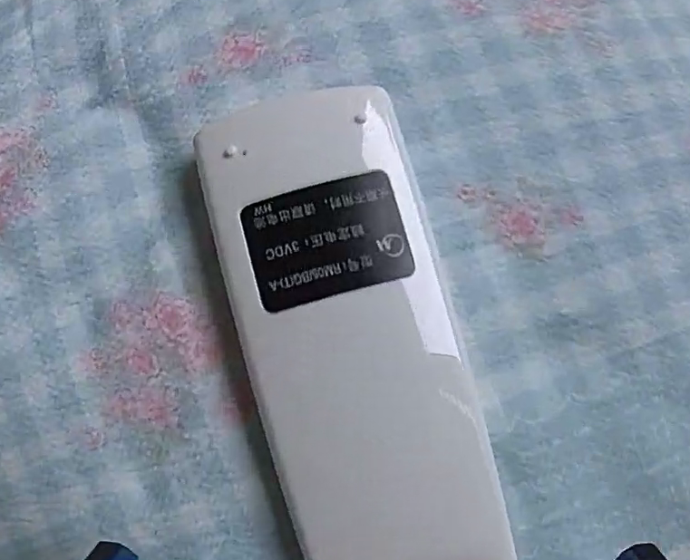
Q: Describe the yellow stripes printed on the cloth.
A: No yellow stripes; it's checked with pink flowers.
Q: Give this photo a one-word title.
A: Remote
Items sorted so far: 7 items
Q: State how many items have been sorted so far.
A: So far, 7 items have been sorted.
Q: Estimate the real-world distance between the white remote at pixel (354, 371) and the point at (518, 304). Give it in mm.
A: It comes to 49 millimetres.
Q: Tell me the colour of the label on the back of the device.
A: The label is black with pale lettering.
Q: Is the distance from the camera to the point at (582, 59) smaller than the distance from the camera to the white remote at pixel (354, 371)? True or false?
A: False.
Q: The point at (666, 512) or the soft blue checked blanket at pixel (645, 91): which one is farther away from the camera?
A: The soft blue checked blanket at pixel (645, 91) lies farther out.
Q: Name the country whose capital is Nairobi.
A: Kenya
